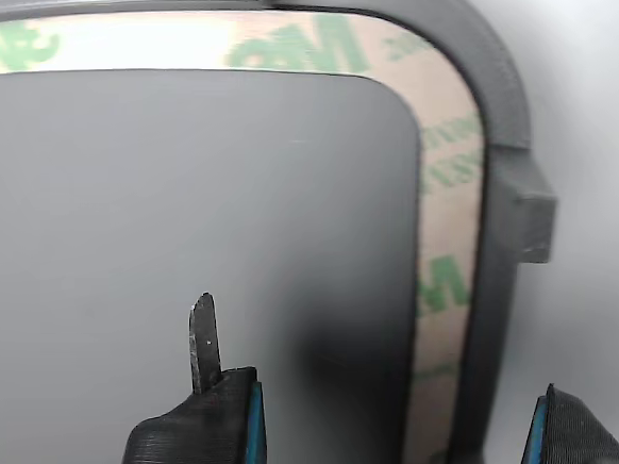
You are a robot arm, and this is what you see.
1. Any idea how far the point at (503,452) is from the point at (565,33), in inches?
Approximately 5.6 in.
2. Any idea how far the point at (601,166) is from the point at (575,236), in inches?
Approximately 0.9 in.
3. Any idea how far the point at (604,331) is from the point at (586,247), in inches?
Approximately 1.2 in.
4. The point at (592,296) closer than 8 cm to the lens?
No.
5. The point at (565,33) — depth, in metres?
Looks like 0.163 m.
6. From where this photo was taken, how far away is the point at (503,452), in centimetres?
Looks like 23.2 cm.
